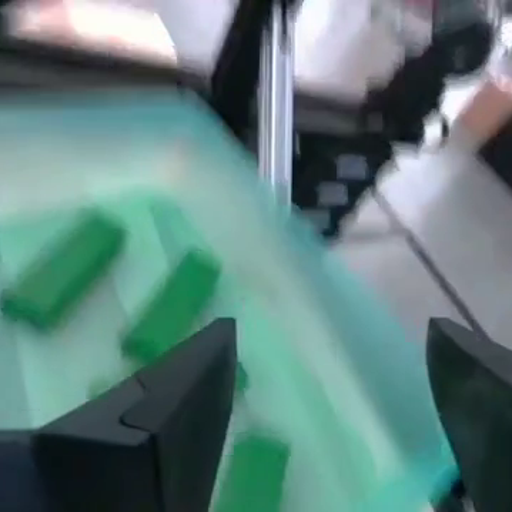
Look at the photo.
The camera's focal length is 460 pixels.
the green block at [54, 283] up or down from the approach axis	down
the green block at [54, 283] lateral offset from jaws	13.1 cm to the left
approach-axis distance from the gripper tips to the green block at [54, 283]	11.8 cm
